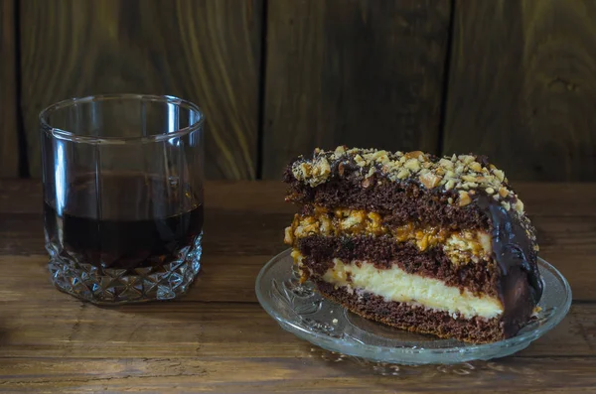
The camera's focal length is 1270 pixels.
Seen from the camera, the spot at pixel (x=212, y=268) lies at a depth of 66.1 centimeters.
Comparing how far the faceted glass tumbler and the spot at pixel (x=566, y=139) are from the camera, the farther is the spot at pixel (x=566, y=139).
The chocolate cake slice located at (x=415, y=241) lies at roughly 59.2 centimeters from the camera.
